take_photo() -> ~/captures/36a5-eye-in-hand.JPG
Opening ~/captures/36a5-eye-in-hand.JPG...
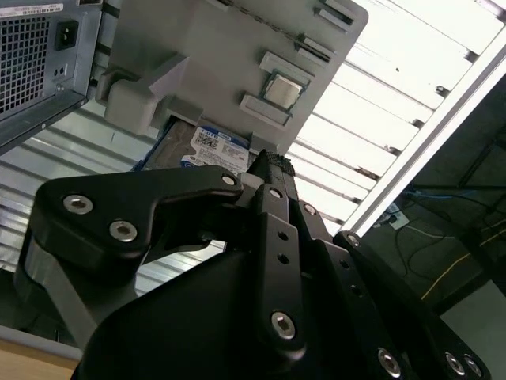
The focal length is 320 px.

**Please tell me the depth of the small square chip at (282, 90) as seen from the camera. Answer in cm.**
32.7 cm

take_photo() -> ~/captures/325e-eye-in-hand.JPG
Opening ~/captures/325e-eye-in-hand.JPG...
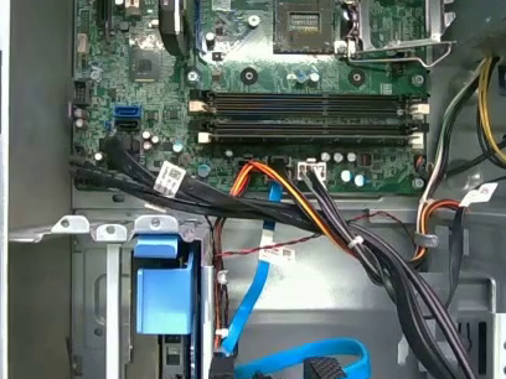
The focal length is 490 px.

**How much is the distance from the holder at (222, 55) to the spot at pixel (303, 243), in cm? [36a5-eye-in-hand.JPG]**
26.6 cm

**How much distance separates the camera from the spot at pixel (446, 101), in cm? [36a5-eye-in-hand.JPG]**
34.1 cm

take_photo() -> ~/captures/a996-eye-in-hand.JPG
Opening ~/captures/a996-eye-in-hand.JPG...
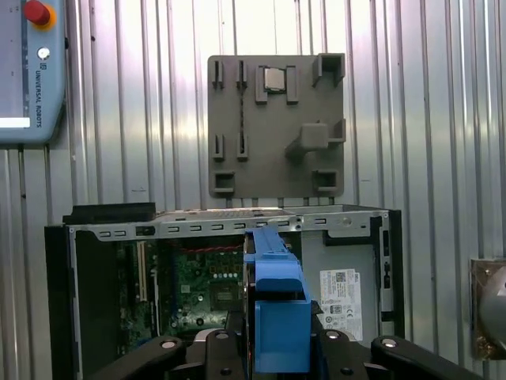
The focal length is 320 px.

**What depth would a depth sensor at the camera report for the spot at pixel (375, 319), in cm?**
33.2 cm

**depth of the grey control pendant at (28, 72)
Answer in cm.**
44.7 cm

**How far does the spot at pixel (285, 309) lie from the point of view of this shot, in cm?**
11.8 cm

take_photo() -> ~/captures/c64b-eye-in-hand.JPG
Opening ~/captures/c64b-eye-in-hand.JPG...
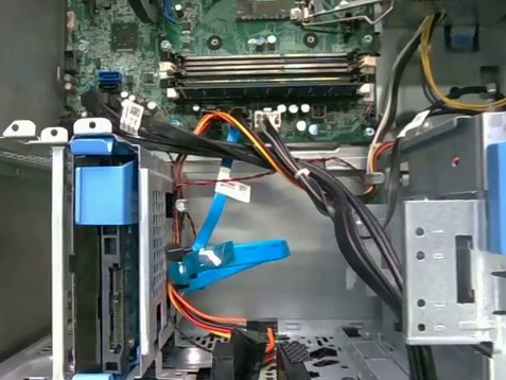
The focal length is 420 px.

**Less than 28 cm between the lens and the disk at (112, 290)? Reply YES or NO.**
YES

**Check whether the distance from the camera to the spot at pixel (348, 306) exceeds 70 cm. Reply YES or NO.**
NO

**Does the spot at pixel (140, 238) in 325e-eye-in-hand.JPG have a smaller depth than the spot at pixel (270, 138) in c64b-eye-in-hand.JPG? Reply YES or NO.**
YES

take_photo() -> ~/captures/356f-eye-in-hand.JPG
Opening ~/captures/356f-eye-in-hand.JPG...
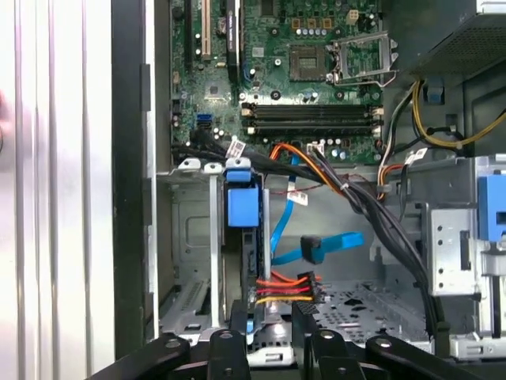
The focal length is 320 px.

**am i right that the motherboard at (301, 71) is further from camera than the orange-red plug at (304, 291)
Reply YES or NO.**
YES

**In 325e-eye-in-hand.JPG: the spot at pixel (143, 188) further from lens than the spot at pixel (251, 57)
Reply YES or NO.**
NO

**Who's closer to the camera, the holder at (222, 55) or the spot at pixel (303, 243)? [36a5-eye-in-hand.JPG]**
the spot at pixel (303, 243)

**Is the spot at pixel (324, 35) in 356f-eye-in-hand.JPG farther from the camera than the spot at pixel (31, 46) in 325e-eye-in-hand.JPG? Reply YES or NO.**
YES

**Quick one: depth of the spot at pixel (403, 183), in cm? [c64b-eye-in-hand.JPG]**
27.2 cm

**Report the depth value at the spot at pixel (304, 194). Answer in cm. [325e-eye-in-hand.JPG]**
30.7 cm

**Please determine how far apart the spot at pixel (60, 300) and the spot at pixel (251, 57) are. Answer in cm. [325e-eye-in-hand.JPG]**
20.7 cm

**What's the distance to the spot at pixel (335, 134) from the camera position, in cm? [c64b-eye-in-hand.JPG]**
32.9 cm

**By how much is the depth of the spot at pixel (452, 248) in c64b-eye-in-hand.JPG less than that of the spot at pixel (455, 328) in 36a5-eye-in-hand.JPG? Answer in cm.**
144.6 cm

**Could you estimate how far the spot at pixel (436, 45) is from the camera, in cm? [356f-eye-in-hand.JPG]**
27.8 cm

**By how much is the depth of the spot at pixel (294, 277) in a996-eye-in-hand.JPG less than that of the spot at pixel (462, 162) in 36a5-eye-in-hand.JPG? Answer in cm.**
114.5 cm

